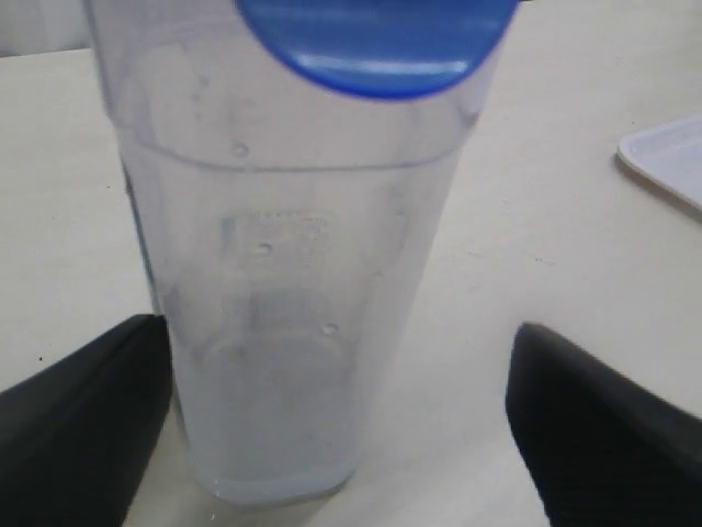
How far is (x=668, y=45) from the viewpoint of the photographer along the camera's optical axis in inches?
22.79

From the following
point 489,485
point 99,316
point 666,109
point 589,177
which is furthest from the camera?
point 666,109

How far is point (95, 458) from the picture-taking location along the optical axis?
0.084m

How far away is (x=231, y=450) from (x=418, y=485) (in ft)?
0.207

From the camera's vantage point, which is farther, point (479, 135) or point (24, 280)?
point (479, 135)

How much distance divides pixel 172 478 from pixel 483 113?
326 millimetres

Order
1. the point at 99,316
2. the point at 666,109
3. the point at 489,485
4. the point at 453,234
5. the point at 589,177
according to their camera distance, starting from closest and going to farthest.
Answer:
the point at 489,485 → the point at 99,316 → the point at 453,234 → the point at 589,177 → the point at 666,109

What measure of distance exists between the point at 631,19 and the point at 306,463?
26.21 inches

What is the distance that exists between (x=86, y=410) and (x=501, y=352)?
0.181 m

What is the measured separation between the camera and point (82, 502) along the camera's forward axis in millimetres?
80

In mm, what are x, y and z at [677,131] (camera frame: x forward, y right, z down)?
(405, 244, -80)

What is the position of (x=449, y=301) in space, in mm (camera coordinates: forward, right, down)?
(247, 46, 29)

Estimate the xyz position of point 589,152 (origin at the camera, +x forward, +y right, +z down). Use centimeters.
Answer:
(37.4, 16.6, -6.0)

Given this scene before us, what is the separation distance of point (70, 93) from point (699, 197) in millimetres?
406

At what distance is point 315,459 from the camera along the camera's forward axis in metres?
0.183

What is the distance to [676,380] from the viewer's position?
227mm

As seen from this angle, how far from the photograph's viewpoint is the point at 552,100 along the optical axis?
436 mm

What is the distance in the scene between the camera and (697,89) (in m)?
0.488

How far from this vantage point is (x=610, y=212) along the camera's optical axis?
31.9 cm

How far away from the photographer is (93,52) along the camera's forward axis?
0.403 m

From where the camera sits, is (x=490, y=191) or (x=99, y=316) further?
(x=490, y=191)

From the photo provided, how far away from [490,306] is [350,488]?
108 millimetres

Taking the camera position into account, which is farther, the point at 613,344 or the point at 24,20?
the point at 24,20
